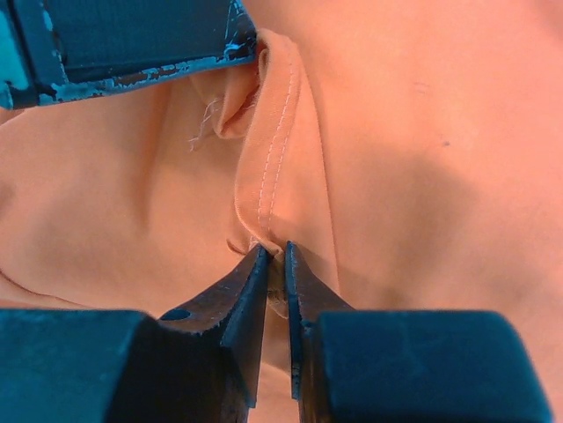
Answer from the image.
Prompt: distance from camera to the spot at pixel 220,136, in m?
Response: 0.141 metres

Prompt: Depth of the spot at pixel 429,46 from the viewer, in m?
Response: 0.139 metres

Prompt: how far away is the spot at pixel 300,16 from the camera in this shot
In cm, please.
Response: 14.1 centimetres

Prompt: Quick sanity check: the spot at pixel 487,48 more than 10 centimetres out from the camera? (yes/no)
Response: yes

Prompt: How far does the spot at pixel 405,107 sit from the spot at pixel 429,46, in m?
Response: 0.026 metres

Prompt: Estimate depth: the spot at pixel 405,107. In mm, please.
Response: 143 millimetres

